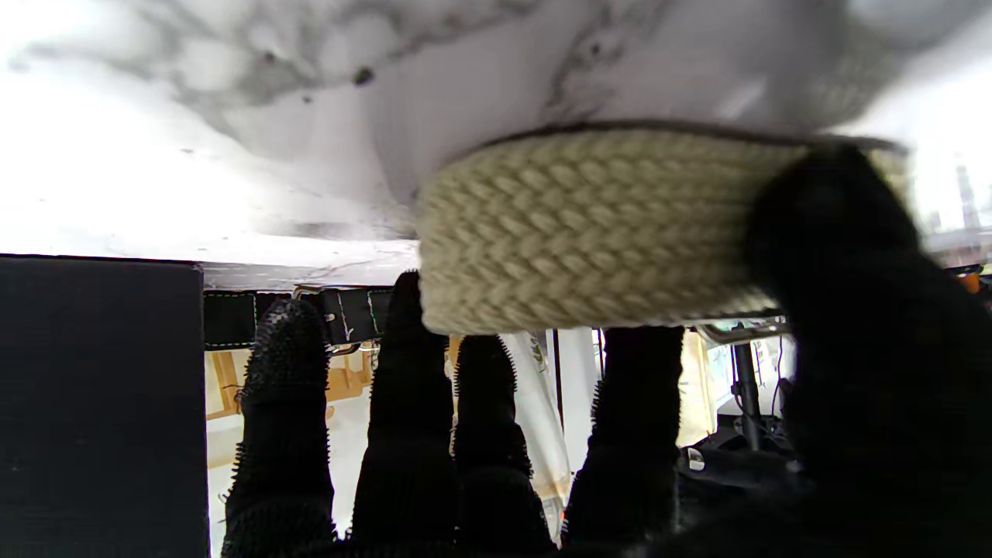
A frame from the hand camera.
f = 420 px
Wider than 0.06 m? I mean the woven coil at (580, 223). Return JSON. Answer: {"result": false}
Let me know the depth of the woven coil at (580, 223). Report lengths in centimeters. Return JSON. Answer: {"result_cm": 7.0}
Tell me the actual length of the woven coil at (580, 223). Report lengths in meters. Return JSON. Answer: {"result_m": 0.060}
